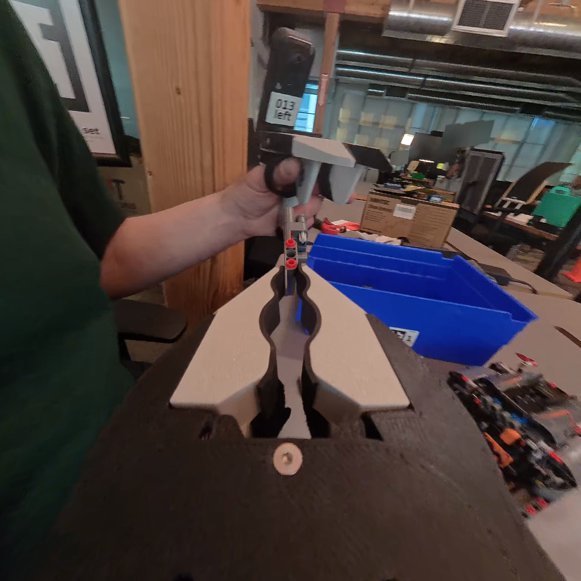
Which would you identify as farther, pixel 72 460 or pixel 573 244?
pixel 573 244

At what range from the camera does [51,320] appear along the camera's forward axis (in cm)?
17.8

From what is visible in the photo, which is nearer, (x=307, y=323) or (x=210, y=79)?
(x=307, y=323)

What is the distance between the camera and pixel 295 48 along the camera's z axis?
24.0cm

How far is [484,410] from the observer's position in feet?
0.774

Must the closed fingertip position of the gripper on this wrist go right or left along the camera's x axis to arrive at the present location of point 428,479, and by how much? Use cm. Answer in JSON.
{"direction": "right", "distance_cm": 2.6}

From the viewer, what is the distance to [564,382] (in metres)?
0.352

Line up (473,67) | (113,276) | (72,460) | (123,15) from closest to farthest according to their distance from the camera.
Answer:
(72,460)
(113,276)
(123,15)
(473,67)

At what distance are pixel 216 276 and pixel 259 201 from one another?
36.8 centimetres

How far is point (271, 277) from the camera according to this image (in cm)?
11.8

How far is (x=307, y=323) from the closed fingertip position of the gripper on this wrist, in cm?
5.3

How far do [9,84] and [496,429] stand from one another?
0.489 m

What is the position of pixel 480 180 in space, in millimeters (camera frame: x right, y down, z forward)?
(1062, -618, 1366)

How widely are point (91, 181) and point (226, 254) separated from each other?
0.328 meters

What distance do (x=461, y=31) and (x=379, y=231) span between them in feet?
14.276

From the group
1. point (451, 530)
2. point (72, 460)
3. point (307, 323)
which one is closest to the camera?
point (451, 530)

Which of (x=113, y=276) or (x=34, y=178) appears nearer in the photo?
(x=34, y=178)

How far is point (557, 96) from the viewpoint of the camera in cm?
465.3

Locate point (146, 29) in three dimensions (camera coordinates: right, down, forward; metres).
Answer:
(-0.240, -0.434, 0.405)

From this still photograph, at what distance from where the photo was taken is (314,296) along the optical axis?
10.5 cm

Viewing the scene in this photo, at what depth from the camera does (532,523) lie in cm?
20.2

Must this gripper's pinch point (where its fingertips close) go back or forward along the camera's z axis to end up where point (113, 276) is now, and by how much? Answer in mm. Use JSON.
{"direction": "forward", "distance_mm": 183}

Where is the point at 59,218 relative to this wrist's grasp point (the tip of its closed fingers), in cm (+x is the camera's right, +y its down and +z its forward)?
(-18.7, -4.4, 4.5)

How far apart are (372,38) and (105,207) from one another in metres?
6.086

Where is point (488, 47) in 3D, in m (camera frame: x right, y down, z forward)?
(2.768, -3.395, 3.412)

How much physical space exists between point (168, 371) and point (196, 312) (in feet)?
2.120

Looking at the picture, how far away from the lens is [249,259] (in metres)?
1.035
